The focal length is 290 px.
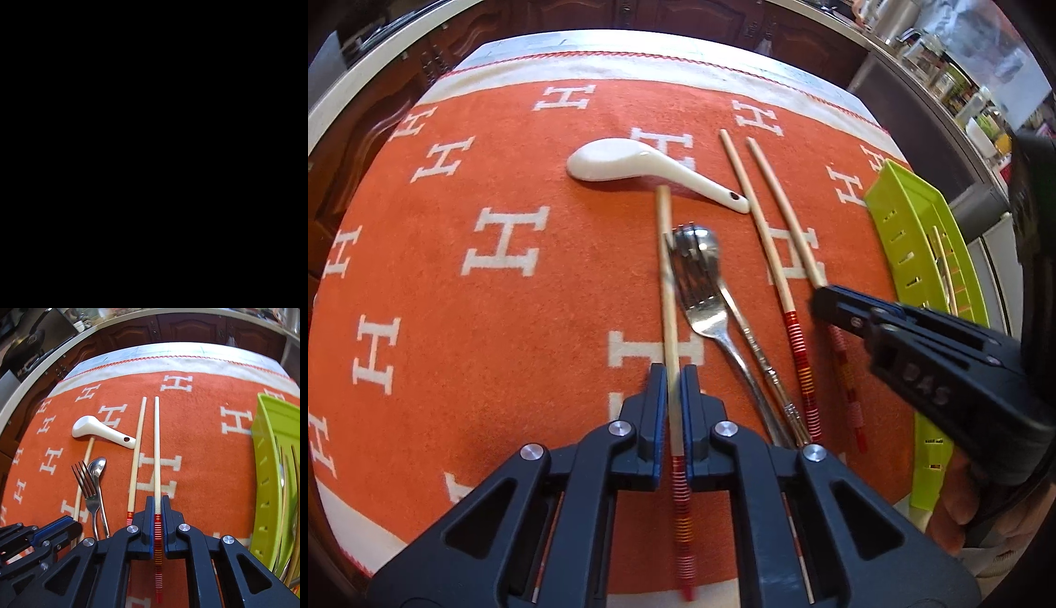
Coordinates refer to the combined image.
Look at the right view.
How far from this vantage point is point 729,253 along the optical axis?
16.1 cm

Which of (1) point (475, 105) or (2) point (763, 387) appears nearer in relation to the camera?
(2) point (763, 387)

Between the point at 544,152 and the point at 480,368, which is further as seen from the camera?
the point at 544,152

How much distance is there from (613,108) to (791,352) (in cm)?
21.8

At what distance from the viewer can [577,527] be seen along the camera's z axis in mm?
42

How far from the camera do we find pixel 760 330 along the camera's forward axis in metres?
0.148

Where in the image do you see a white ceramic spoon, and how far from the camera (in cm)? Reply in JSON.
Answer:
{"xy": [635, 164], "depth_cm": 15.4}

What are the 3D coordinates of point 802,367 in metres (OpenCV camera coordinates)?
(0.069, 0.039, 0.141)

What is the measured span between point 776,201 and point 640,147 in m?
0.098

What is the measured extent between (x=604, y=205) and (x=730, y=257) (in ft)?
0.256

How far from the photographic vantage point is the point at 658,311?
141 millimetres

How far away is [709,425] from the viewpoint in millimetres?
83

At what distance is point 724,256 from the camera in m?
0.160

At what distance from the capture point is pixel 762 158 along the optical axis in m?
0.193

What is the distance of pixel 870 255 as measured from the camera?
0.189m

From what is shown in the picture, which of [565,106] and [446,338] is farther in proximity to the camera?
[565,106]

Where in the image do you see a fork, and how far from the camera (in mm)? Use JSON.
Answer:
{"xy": [705, 318], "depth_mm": 142}

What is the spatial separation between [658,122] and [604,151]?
0.225ft

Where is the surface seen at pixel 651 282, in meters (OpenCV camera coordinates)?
(-0.012, -0.006, 0.146)
